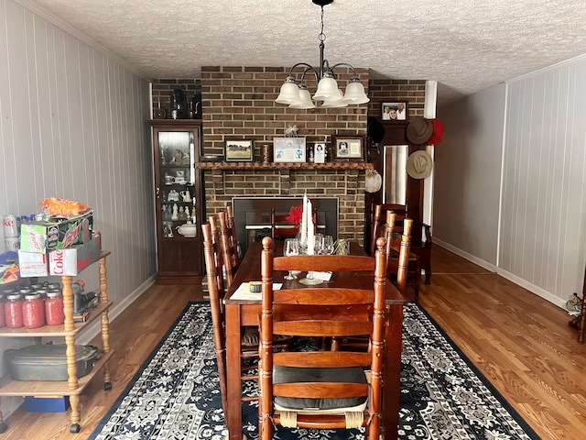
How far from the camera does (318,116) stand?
4887 mm

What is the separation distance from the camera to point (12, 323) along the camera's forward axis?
233 cm

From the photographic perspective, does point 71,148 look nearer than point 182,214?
Yes

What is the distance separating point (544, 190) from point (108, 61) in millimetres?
4416

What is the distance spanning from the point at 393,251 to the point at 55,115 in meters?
3.67

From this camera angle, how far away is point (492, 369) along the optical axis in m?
3.07

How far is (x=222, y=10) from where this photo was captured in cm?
295

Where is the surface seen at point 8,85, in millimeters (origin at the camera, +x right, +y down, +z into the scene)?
(-1587, -749, 2602)

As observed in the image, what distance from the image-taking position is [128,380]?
2.90 metres

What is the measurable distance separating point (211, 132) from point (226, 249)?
249 cm

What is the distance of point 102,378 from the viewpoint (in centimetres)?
296

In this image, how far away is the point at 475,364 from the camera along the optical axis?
3.15m

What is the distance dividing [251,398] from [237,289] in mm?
553

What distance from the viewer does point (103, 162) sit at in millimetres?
3982

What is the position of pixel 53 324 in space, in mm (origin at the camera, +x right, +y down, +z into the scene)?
(-1224, 531, 2383)

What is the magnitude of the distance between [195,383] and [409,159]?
389 centimetres

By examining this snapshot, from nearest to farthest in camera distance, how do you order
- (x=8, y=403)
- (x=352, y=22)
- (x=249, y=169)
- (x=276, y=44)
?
(x=8, y=403) → (x=352, y=22) → (x=276, y=44) → (x=249, y=169)

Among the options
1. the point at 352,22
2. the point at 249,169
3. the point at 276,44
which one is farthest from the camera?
the point at 249,169

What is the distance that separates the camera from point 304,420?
173cm

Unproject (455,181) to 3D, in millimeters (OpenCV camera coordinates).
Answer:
(2507, -586, 7188)

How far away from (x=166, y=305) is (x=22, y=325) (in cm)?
217

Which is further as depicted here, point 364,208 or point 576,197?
point 364,208

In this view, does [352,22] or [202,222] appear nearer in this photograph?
[352,22]
